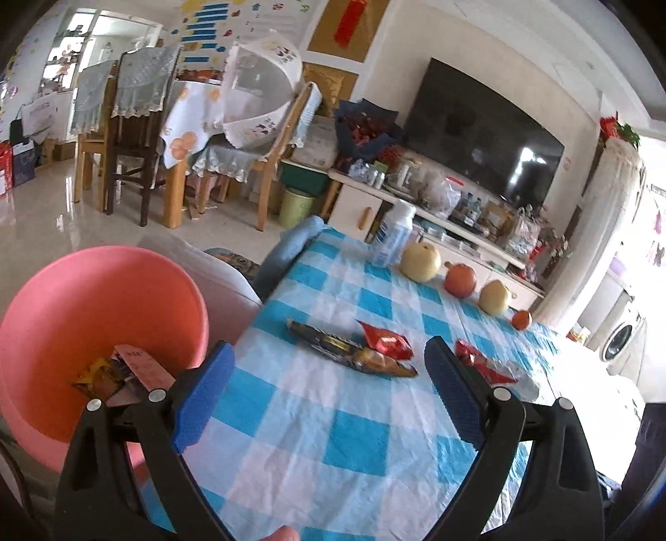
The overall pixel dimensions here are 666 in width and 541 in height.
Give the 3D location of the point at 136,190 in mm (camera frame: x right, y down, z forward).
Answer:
(-1375, -583, 1376)

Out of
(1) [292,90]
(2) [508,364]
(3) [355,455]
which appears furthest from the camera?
(1) [292,90]

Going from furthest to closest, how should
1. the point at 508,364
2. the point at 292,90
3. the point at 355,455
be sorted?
the point at 292,90
the point at 508,364
the point at 355,455

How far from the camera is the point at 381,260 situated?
1.602ft

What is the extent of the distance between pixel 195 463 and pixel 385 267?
0.452 m

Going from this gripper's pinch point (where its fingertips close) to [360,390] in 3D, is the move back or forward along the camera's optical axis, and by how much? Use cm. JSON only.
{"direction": "forward", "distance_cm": 10.2}

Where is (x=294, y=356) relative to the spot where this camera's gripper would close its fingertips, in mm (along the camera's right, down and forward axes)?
(-35, 50, 115)

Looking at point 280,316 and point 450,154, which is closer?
point 280,316

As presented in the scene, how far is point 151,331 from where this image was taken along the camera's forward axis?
0.822ft

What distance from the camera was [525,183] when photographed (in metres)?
1.361

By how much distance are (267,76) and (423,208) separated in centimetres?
114.2

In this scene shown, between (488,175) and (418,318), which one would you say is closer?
(418,318)

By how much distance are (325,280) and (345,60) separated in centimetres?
167.7

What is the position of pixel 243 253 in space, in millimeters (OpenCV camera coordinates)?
(-424, -93, 1216)

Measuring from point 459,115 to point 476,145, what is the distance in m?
0.227

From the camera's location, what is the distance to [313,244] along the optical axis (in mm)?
484

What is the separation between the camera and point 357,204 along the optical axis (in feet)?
4.695

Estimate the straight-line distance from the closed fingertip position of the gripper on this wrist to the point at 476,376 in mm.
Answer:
77

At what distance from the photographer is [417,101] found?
1294mm

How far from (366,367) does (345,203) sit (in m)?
1.290

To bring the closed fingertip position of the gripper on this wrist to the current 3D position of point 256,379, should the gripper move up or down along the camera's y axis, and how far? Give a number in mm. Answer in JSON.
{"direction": "down", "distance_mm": 60}

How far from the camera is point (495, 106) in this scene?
1170 mm

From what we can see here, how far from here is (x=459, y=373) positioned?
0.079 meters

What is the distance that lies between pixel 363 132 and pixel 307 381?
1416 millimetres

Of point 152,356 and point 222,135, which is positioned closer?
point 152,356

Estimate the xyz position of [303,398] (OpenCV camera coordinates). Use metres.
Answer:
(-0.022, 0.112, 0.206)

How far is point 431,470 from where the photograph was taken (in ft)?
0.544
